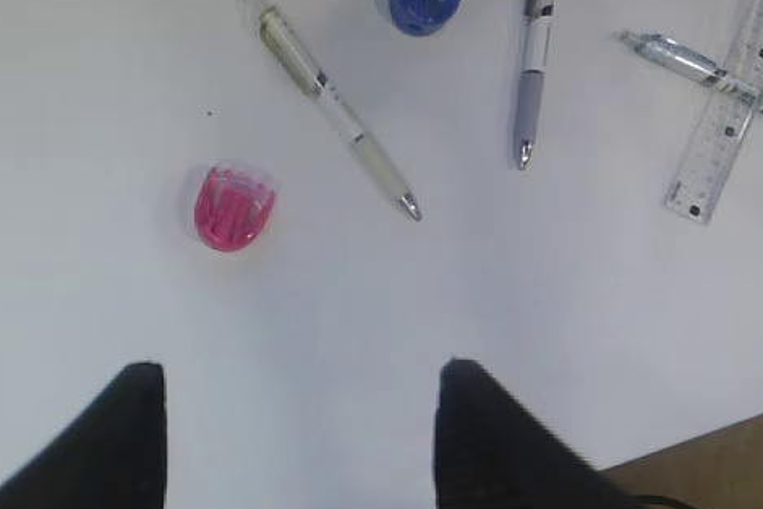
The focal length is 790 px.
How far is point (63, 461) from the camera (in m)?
0.088
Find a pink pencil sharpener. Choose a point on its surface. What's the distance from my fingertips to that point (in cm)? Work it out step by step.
Where the fingertips would meet: pixel (302, 418), depth ~ 12.0 cm
Pink pencil sharpener: pixel (238, 195), depth ~ 40.3 cm
Ahead = object depth - fingertip depth = 40.3 - 12.0 = 28.3 cm
Right of the fingertips ~ -2.7 cm
Down from the fingertips ~ -3.8 cm
Total distance = sqrt(ahead**2 + right**2 + down**2) = sqrt(28.3**2 + (-2.7)**2 + (-3.8)**2) = 28.7 cm
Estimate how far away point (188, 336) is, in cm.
40.3
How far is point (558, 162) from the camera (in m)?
0.447
